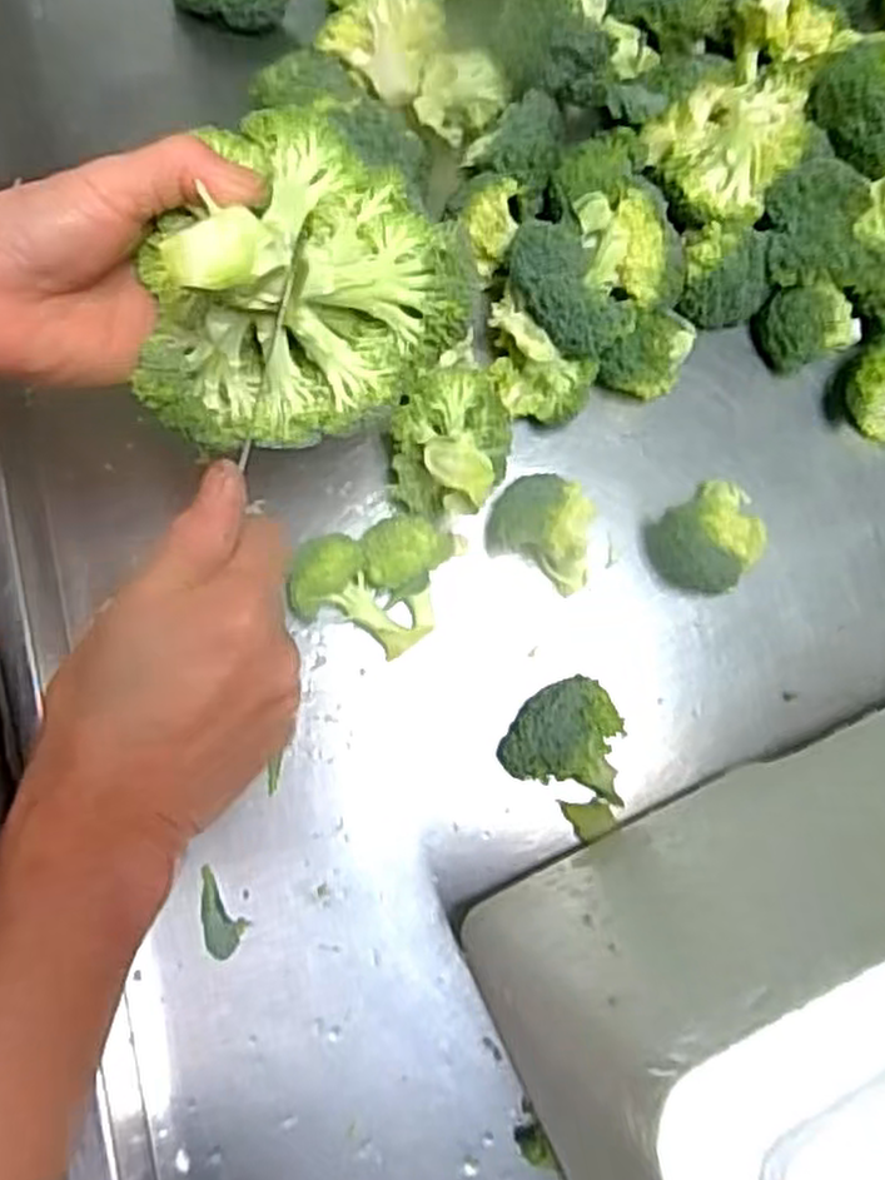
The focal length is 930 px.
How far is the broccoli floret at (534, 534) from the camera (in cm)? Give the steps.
Endpoints: (561, 477), (561, 595)
Real size ≈ 5.7 cm
Size in pixels = 595 − 477 = 118 px
Depth = focal length × real size ÷ size in pixels = 930 × 5.7 ÷ 118 = 44.9 cm
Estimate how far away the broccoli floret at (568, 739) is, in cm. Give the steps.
Endpoints: (594, 680), (595, 795)
Real size ≈ 5.3 cm
Size in pixels = √((595 − 594)² + (795 − 680)²) = 115 px
Depth = focal length × real size ÷ size in pixels = 930 × 5.3 ÷ 115 = 42.9 cm
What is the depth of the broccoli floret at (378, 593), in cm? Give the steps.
Endpoints: (293, 559), (434, 622)
Real size ≈ 7.4 cm
Size in pixels = √((434 − 293)² + (622 − 559)²) = 154 px
Depth = focal length × real size ÷ size in pixels = 930 × 7.4 ÷ 154 = 44.7 cm
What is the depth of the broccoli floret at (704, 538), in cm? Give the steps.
Endpoints: (659, 578), (753, 508)
Real size ≈ 5.6 cm
Size in pixels = √((753 − 659)² + (578 − 508)²) = 117 px
Depth = focal length × real size ÷ size in pixels = 930 × 5.6 ÷ 117 = 44.5 cm
